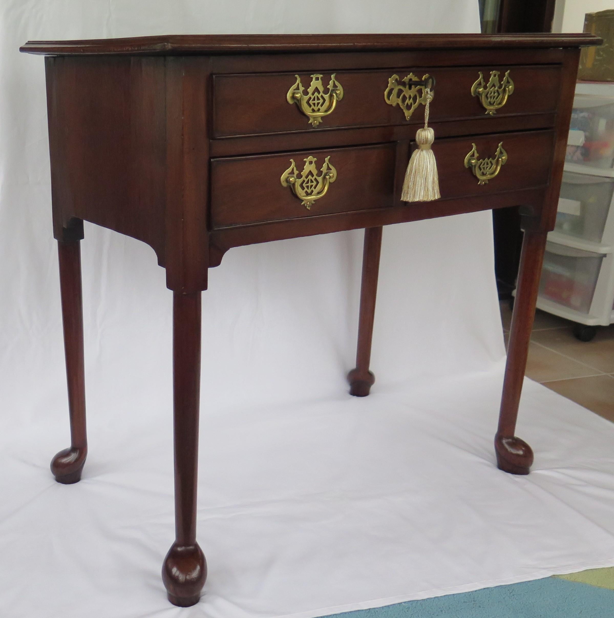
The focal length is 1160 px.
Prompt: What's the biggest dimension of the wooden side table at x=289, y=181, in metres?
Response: ~0.77m.

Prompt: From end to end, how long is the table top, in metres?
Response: ~0.80m.

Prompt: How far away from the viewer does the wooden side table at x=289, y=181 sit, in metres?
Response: ~1.64m.

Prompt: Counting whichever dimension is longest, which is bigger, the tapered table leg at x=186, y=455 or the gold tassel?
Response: The tapered table leg.

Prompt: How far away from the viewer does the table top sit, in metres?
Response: ~1.57m.

